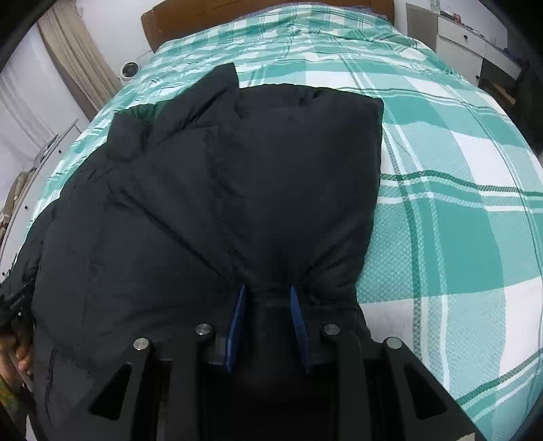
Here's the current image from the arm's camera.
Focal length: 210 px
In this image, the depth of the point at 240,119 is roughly 6.0 in.
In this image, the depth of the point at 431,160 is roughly 5.3 in.
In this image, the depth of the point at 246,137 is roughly 5.3 in.
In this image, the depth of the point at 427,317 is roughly 3.5 in.
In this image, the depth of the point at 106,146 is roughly 8.9 in.
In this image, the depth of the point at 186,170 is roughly 5.4 in.
